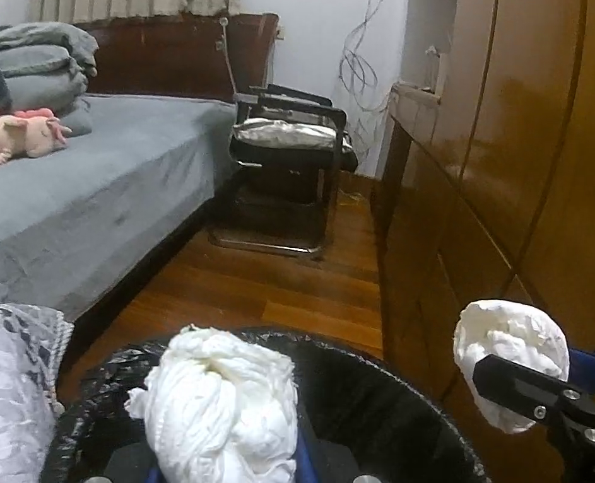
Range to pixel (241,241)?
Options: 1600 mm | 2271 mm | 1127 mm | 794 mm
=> 1600 mm
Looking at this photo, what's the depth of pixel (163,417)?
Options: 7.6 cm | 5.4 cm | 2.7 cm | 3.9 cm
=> 7.6 cm
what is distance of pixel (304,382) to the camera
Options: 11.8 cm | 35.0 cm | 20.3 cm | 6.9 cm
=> 35.0 cm
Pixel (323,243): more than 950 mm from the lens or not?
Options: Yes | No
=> Yes
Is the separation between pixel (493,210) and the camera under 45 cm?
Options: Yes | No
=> No
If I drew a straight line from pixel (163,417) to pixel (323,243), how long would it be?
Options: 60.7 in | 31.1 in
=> 60.7 in
